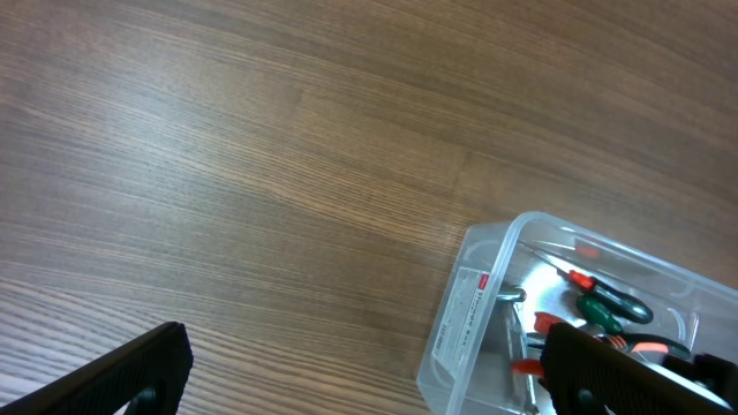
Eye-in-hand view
With respect to the gripper tips, the lateral displacement of the green screwdriver @ 597,316 is 22.3 cm to the right.
The fingertips lie closer to one of the container @ 496,332 and the black-and-red screwdriver @ 620,303: the container.
Measured along the approach axis, the fingertips are short of the green screwdriver @ 597,316 by 20.9 cm.
